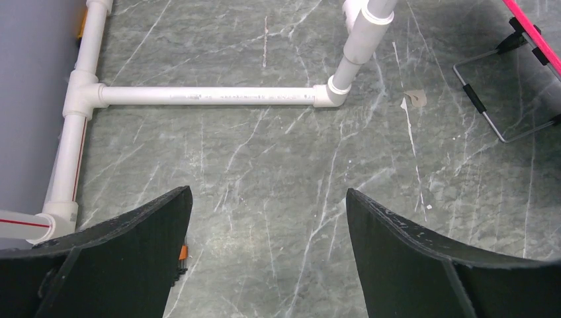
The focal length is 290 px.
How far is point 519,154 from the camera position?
43.9cm

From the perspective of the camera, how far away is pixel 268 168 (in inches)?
15.91

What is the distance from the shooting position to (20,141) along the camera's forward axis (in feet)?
1.167

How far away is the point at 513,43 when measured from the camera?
1.646 ft

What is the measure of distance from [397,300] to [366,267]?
3.0 centimetres

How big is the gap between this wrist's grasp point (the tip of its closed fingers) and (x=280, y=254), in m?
0.242

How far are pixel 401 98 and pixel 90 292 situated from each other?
475 millimetres

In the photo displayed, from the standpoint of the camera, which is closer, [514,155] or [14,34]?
[14,34]

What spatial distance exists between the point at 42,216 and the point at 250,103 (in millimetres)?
283

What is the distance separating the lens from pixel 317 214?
15.28 inches

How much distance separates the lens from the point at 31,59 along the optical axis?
0.377m

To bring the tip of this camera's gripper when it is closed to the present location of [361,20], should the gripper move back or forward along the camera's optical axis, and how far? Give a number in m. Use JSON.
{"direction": "forward", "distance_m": 0.132}

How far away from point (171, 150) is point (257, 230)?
16.5cm

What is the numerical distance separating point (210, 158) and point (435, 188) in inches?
12.88

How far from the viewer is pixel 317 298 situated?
0.354m

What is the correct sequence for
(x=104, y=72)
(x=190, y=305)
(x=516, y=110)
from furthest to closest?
(x=516, y=110) > (x=104, y=72) > (x=190, y=305)

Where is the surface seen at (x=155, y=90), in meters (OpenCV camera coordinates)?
(-0.176, -0.100, 0.404)

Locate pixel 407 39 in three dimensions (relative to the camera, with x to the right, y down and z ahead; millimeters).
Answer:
(225, -213, 498)

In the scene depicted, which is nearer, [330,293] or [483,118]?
[330,293]

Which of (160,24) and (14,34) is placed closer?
(14,34)

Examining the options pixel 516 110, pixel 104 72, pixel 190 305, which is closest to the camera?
pixel 190 305

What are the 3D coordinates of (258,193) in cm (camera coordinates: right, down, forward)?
(-2.9, 4.4, 39.2)

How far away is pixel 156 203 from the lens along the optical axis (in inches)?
4.55

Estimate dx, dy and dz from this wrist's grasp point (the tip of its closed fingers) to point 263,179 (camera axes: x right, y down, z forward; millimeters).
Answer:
(-16, 9, 249)

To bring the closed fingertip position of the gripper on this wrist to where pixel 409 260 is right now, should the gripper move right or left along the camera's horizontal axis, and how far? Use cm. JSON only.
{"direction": "right", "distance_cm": 4.0}

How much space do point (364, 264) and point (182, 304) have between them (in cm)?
30.1

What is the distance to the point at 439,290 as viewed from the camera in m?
0.061
